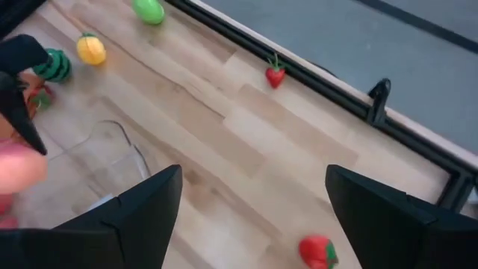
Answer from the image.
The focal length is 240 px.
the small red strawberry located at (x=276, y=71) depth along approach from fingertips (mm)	317
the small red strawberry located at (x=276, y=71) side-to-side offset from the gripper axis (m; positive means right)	0.052
